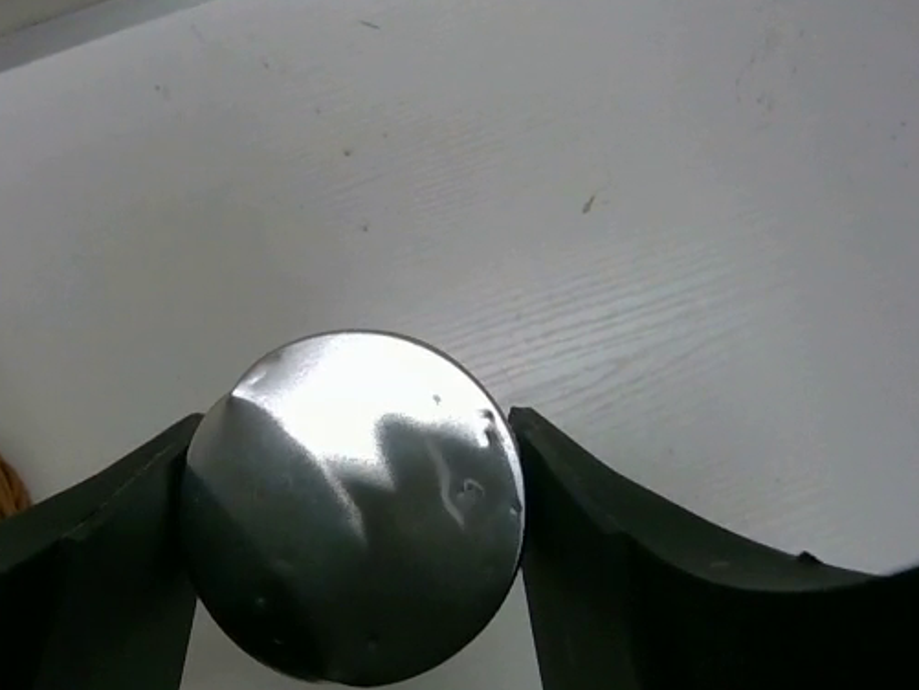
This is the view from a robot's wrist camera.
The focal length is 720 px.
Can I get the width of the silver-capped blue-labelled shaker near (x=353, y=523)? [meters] ~0.05m
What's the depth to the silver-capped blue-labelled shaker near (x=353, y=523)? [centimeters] ~11cm
